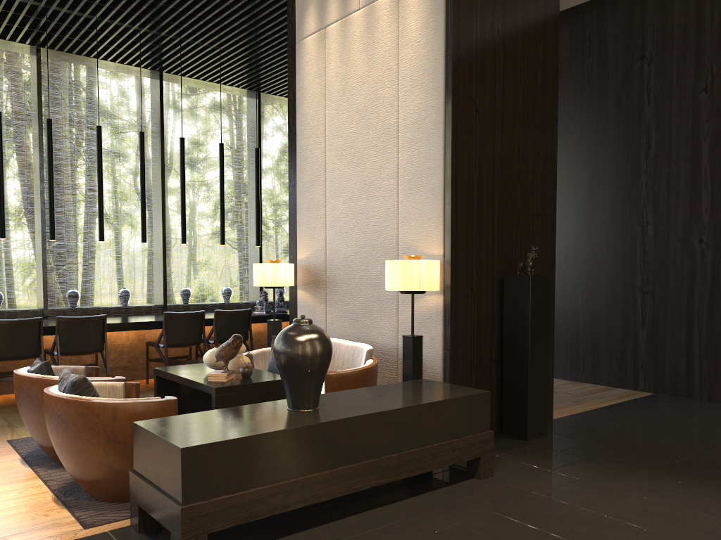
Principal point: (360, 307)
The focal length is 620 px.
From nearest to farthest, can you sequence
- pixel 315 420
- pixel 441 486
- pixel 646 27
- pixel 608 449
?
pixel 315 420, pixel 441 486, pixel 608 449, pixel 646 27

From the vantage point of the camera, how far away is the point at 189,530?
2551mm

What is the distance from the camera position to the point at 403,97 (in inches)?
186

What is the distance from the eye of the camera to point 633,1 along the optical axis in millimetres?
6375

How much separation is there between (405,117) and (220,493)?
3181 mm

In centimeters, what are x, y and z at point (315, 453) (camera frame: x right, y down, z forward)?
(-21, 69, 296)

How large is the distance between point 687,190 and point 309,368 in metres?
4.71

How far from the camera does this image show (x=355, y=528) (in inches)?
118

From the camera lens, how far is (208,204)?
8.96 metres

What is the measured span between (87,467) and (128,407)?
0.39m

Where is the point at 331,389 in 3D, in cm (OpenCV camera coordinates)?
(-19, 56, 426)

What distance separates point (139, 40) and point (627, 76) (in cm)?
547

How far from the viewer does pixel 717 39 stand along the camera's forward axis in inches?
227

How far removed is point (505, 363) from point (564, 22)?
447 cm

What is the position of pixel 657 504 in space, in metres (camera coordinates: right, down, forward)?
(1.57, 1.05, 3.30)

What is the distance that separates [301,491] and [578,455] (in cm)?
217

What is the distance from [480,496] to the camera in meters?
3.41

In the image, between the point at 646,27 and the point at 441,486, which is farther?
the point at 646,27

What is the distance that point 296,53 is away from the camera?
19.1 ft

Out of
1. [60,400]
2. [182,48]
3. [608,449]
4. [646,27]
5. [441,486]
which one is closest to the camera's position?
[60,400]

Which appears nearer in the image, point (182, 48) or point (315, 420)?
point (315, 420)

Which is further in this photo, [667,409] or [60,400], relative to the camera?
[667,409]

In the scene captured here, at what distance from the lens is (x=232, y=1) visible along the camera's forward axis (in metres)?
6.34
